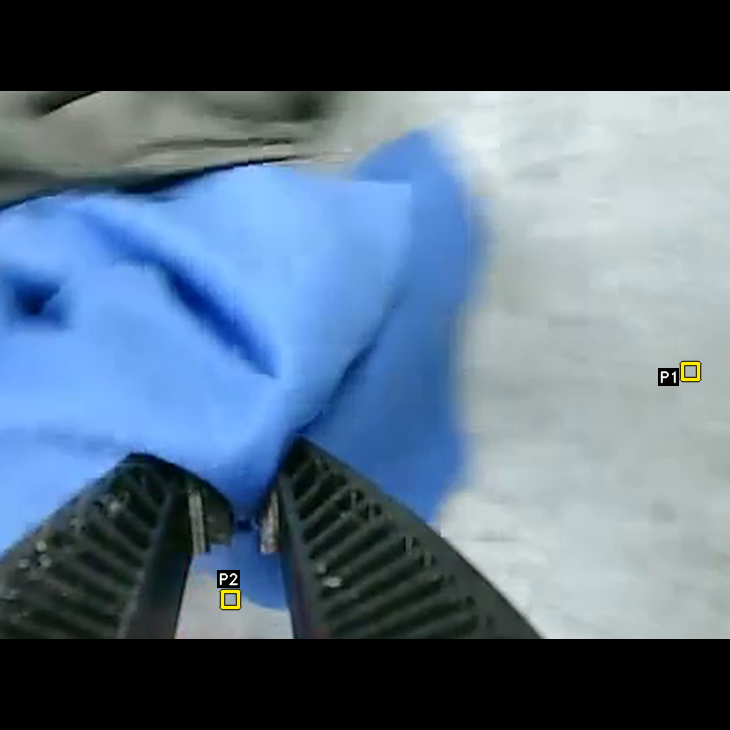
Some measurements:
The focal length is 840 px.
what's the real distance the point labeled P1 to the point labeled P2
around 174 millimeters
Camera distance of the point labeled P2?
around 291 millimeters
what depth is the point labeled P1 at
around 301 millimeters
